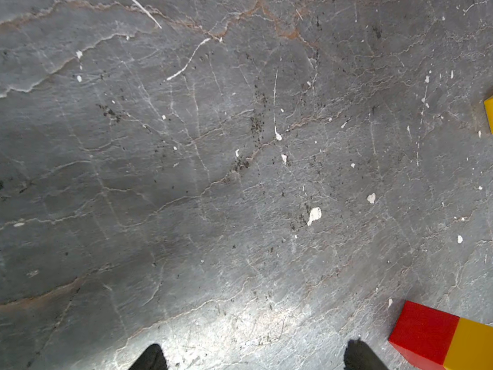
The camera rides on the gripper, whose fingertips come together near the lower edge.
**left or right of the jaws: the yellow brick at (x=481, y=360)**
I'm going with right.

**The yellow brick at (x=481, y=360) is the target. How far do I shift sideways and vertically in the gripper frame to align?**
Go 4.8 in right and 2.4 in down.

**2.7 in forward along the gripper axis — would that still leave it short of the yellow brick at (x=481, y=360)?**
no

